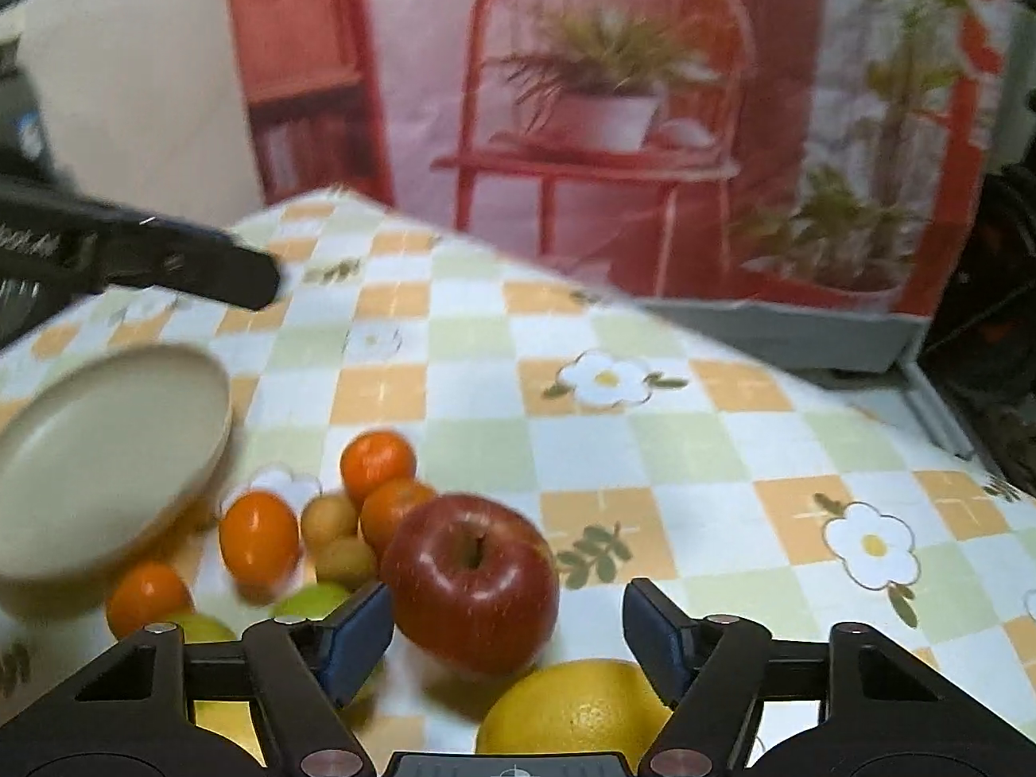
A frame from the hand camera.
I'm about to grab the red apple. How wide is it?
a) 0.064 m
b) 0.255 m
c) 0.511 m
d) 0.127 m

a

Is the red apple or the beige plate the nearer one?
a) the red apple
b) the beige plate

a

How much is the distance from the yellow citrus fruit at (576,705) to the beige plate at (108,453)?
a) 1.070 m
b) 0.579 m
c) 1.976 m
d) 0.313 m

d

